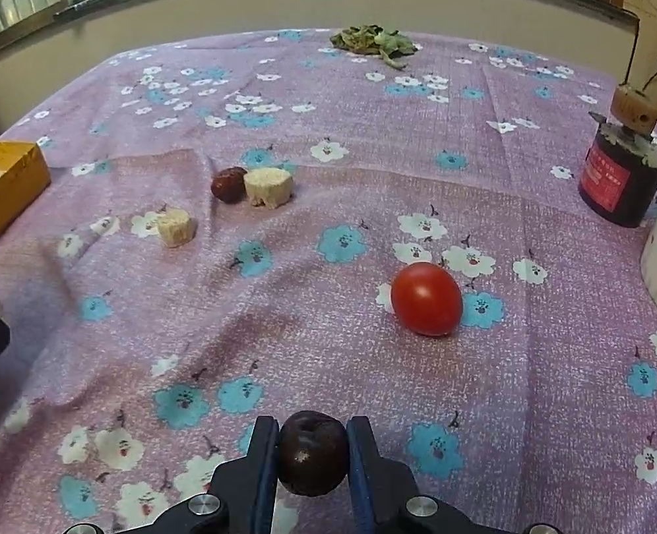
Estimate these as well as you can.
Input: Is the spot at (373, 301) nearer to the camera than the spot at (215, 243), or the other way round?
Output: the spot at (373, 301)
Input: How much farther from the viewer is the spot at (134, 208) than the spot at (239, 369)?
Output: ~8.6 centimeters
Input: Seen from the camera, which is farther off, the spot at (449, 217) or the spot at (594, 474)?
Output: the spot at (449, 217)
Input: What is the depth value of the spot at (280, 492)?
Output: ~12.7 centimeters
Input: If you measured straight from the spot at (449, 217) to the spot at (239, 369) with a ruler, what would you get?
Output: ~14.5 centimeters
